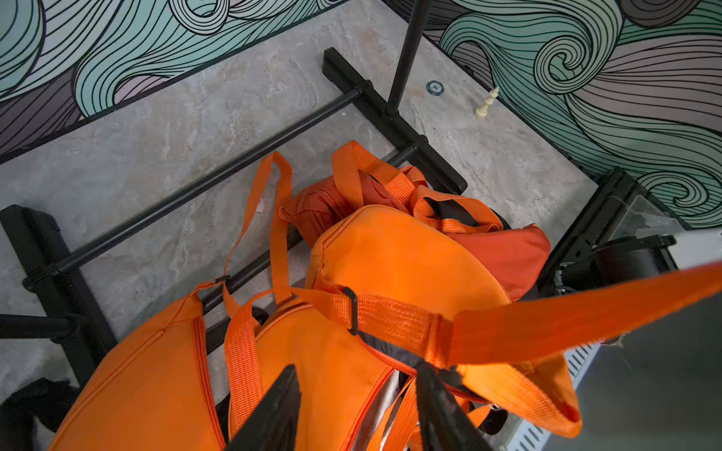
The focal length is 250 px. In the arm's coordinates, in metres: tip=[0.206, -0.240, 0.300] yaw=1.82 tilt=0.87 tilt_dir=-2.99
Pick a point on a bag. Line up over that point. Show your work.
Bag: pixel (320, 374)
Going straight down, the gripper lands at: (337, 352)
Error right in the picture ≈ -0.019 m
Error up in the picture ≈ -0.021 m
Picture right, in the arm's axes = (cos(yaw), sin(yaw)) = (cos(1.82), sin(1.82)) = (-0.247, 0.969)
Picture up, in the arm's axes = (-sin(yaw), cos(yaw)) = (-0.969, -0.247)
Move = error right × picture right + error up × picture up = -0.019 × (-0.247, 0.969) + (-0.021) × (-0.969, -0.247) = (0.025, -0.013) m
Goal = tip + move = (0.206, -0.240) + (0.025, -0.013) = (0.231, -0.253) m
Distance to move = √(0.025² + (-0.013)²) = 0.028 m
Lined up already (within 0.02 m)? 0.028 ≥ 0.02, so no
